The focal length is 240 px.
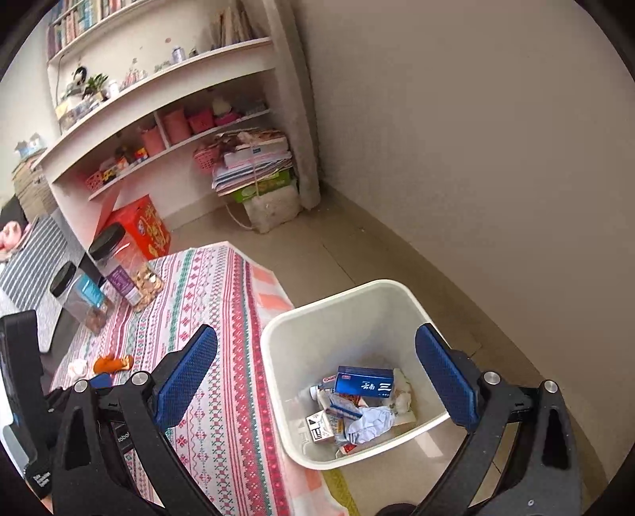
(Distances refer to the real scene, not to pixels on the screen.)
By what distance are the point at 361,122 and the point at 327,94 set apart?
0.214 metres

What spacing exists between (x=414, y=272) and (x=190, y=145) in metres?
1.163

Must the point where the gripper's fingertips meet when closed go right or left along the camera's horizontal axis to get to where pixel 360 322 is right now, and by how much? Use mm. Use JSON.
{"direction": "right", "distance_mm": 70}

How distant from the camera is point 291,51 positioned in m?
0.612

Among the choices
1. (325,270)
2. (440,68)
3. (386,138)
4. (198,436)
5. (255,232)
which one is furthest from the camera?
(255,232)

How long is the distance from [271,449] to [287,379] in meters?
0.155

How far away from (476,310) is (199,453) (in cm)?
59.9

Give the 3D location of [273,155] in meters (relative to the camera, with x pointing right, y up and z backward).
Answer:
(-0.170, 0.397, -0.865)

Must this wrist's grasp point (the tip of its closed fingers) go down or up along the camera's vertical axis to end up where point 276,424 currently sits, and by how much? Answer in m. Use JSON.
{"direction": "down", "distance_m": 0.156}

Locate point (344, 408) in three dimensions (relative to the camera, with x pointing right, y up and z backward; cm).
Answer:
(4.5, -25.6, -36.1)

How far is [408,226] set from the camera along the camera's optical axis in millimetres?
641

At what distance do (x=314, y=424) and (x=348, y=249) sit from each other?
1.985 ft

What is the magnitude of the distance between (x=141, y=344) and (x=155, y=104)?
72.5 centimetres

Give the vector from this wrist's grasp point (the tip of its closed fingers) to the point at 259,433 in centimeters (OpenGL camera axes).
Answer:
(-6.9, -16.4, -9.3)

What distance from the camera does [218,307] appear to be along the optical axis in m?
0.373

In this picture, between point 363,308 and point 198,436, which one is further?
point 363,308

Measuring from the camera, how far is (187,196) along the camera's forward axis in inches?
45.64

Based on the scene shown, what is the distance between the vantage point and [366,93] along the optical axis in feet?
1.760

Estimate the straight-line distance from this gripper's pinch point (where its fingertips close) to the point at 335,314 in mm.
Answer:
247

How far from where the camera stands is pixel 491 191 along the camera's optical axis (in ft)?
1.140

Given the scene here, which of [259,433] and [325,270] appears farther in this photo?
[325,270]

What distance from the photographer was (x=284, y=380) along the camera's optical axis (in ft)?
1.119

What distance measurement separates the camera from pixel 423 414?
34.8cm

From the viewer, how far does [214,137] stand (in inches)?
40.71

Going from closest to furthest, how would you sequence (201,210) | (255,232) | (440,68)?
(440,68) < (255,232) < (201,210)

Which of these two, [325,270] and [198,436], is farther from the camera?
[325,270]

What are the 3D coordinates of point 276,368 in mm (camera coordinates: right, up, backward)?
(-57, -150, -308)
